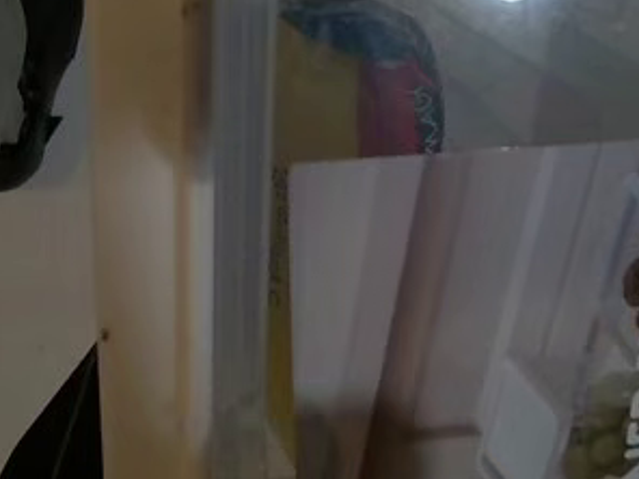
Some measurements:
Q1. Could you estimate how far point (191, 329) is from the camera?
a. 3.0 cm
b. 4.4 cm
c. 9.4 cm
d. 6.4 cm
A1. d

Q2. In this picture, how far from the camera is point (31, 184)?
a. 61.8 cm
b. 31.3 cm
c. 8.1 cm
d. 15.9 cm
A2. a

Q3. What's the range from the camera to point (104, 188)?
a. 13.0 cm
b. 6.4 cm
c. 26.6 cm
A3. b

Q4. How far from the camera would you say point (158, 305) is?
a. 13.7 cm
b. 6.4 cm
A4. b

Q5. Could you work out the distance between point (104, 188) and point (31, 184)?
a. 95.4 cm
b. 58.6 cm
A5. b

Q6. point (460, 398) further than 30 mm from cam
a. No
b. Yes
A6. b

